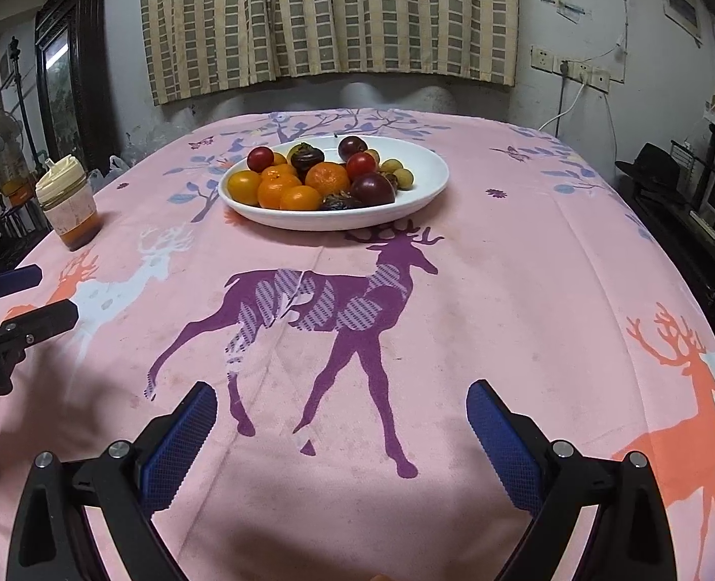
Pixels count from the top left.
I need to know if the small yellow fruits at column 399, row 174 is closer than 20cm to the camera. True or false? False.
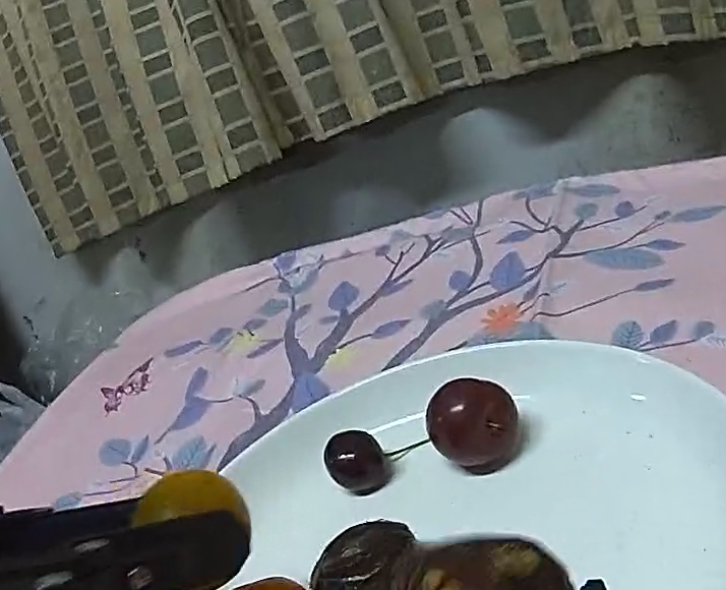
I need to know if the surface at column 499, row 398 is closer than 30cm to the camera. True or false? True.
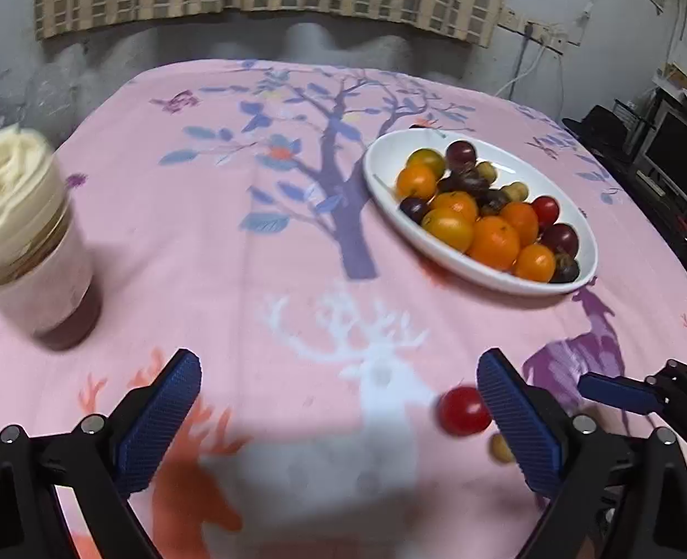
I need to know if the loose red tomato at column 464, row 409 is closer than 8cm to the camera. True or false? False.
